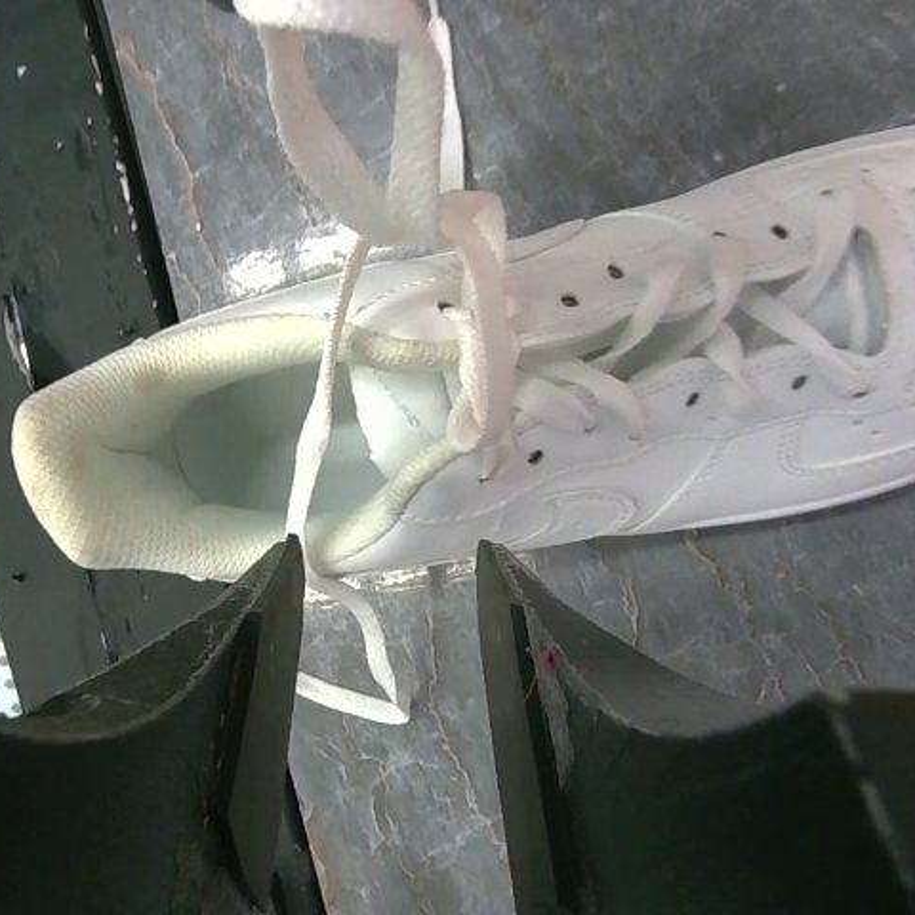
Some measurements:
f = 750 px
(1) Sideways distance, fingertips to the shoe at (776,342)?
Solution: right: 86 mm
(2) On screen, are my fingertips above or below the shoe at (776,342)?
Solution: below
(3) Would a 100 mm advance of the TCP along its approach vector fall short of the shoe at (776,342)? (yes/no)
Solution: no
